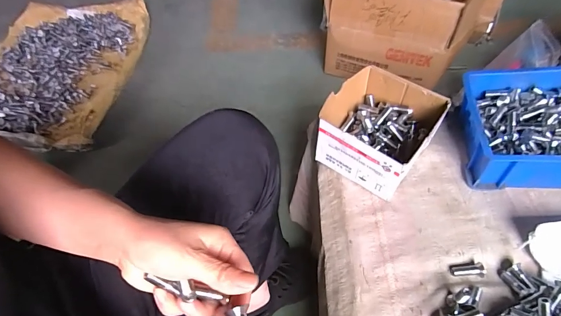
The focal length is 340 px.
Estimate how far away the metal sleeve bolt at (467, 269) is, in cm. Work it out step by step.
Endpoints: (448, 269), (485, 269)
Actual size ≈ 4.6 cm
Apparent size = 485 − 448 = 37 px
Distance from the camera = focal length × actual size ÷ apparent size = 340 × 4.6 ÷ 37 = 42.3 cm
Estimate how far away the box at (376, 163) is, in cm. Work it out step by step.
Endpoints: (406, 80), (349, 180)
Actual size ≈ 16.9 cm
Apparent size = √((406 − 349)² + (180 − 80)²) = 115 px
Distance from the camera = focal length × actual size ÷ apparent size = 340 × 16.9 ÷ 115 = 50.0 cm
